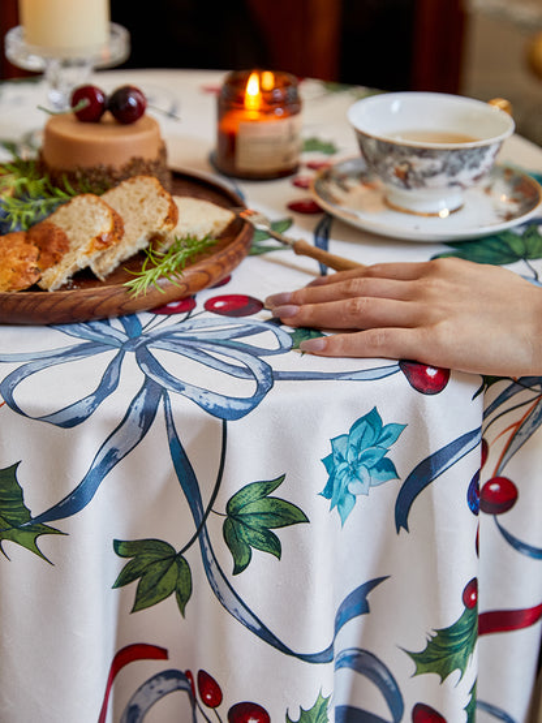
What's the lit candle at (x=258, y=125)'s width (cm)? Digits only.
5.6
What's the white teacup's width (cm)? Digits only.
9.1
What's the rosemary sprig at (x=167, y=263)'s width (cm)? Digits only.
2.7
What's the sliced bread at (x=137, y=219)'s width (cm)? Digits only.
4.4
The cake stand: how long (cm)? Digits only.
8.7
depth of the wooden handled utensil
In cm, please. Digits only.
81.6
